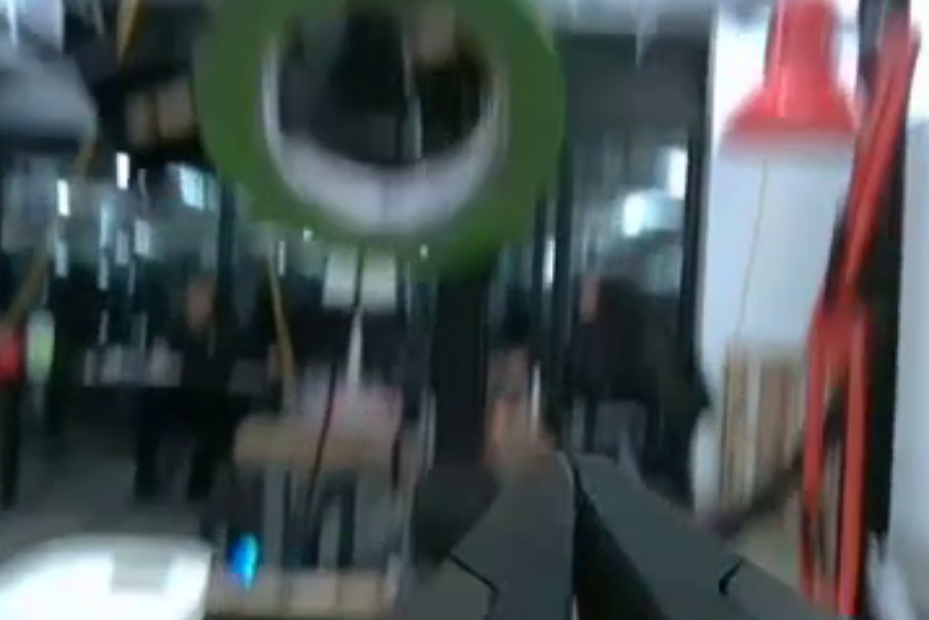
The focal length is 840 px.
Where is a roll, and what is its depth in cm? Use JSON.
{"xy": [429, 214], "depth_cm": 29.7}
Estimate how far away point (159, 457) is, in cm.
430.8
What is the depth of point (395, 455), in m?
2.05
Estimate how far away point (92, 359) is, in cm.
428.2
